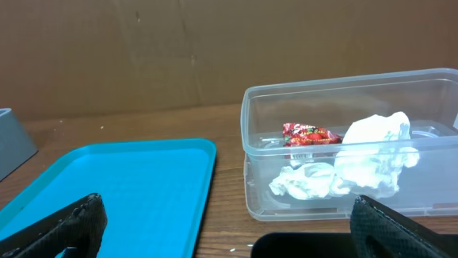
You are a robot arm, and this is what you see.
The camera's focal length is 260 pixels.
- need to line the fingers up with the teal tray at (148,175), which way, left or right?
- left
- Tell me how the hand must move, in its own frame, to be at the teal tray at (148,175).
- left: 0.130 meters; down: 0.196 meters; forward: 0.269 meters
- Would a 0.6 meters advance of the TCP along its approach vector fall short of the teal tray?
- no
